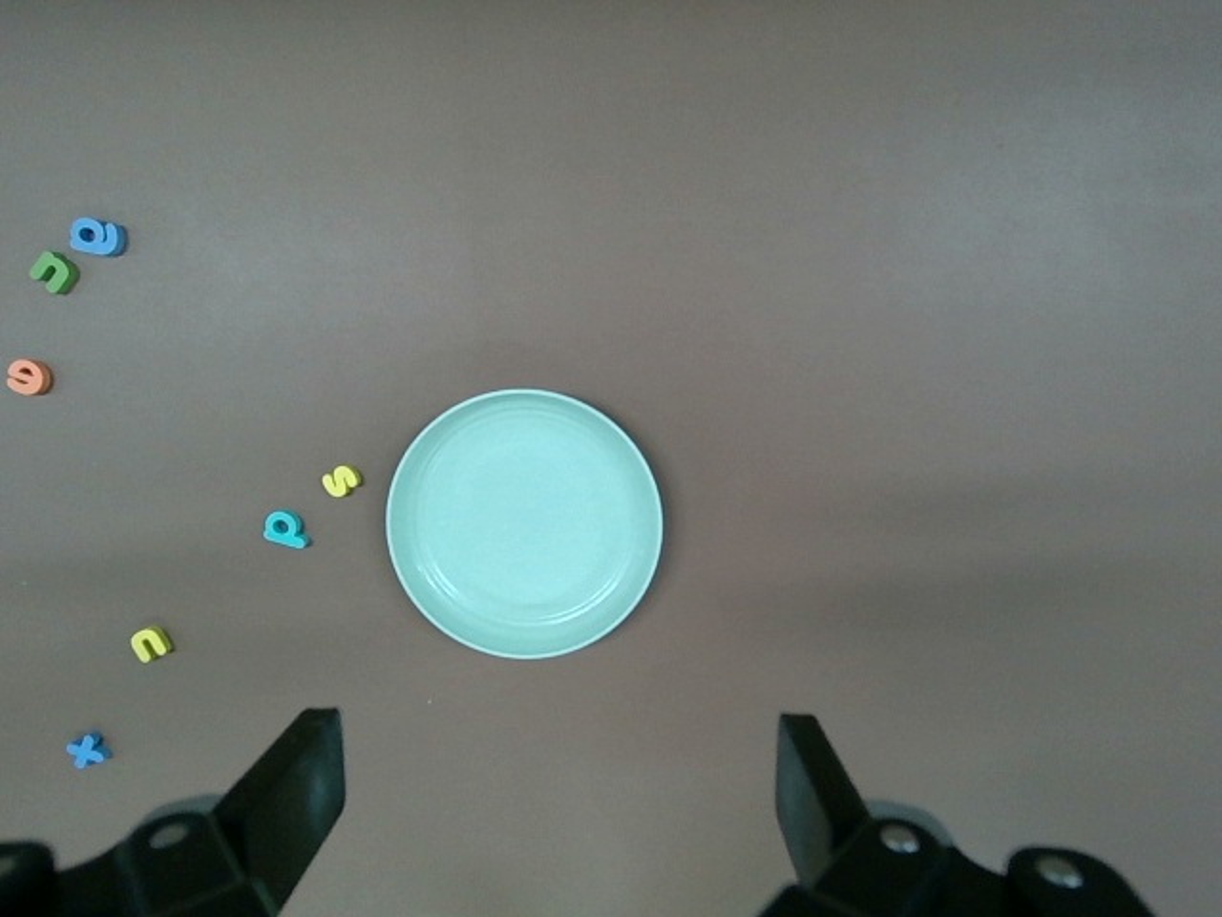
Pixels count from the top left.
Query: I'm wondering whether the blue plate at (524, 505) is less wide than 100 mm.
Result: Nope
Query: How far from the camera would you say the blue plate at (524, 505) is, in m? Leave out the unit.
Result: 0.550
